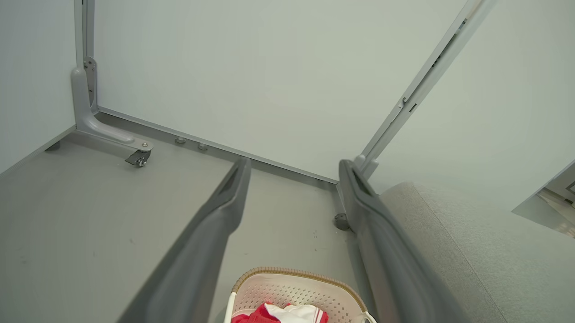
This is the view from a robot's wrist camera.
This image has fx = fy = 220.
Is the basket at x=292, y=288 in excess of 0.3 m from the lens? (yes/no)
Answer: yes
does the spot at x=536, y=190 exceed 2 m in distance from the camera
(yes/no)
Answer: no
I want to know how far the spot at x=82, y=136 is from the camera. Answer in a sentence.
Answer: The depth is 0.698 m.
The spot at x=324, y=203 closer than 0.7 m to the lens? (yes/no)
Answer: no
